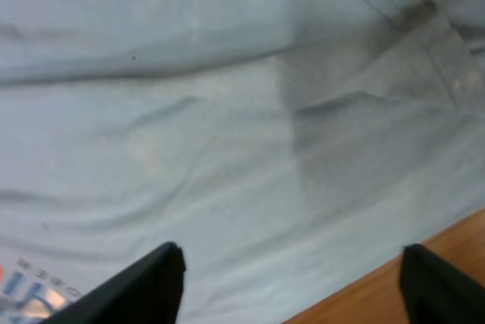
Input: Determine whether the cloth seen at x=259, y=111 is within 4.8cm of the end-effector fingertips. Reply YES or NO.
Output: NO
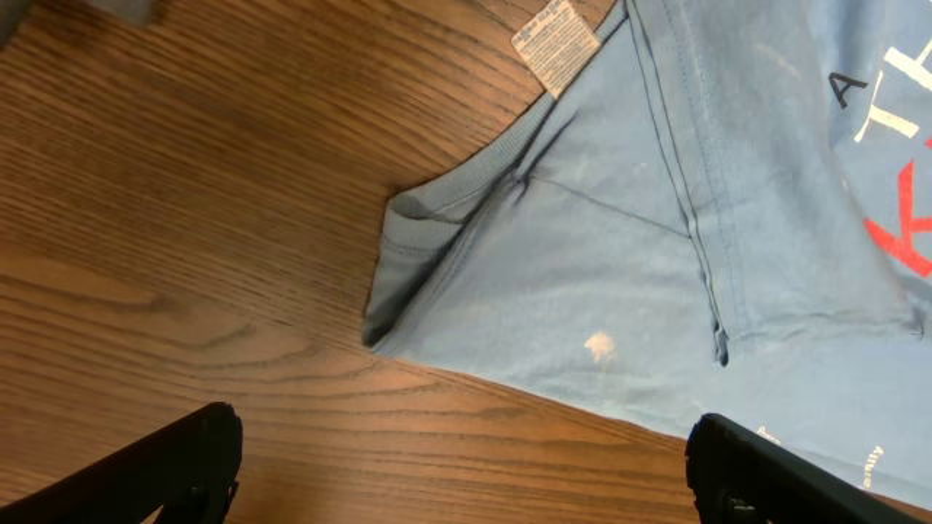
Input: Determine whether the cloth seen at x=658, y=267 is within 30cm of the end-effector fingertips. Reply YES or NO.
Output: YES
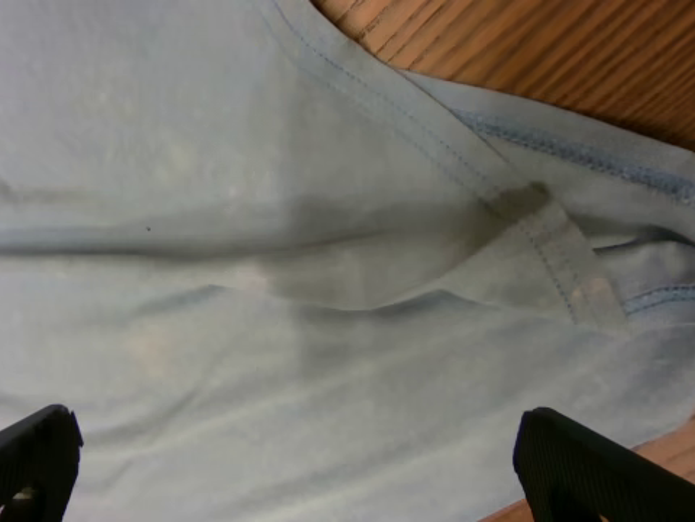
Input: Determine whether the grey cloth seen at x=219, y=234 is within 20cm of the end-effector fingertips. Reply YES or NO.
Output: YES
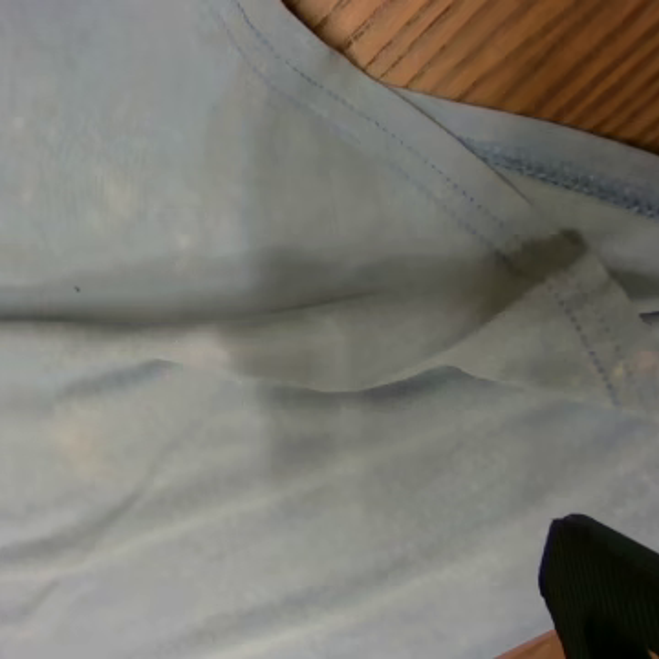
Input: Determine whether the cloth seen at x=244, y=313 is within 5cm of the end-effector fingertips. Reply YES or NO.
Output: NO
